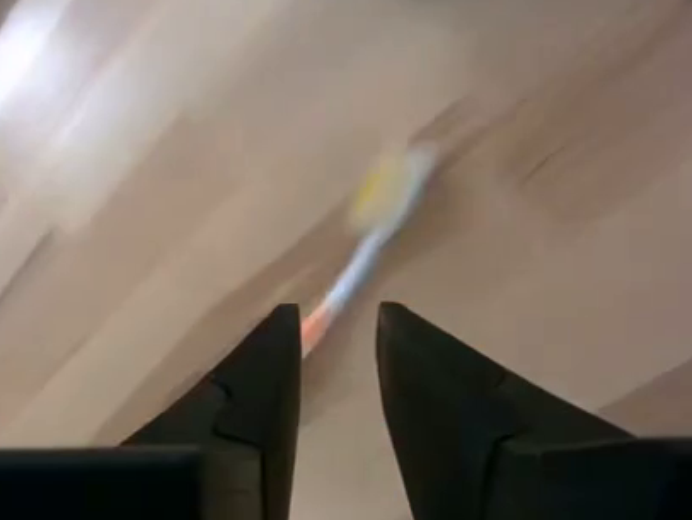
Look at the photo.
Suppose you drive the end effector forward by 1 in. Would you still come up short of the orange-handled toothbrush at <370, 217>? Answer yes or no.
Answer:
Yes
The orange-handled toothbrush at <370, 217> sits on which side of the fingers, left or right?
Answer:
Right
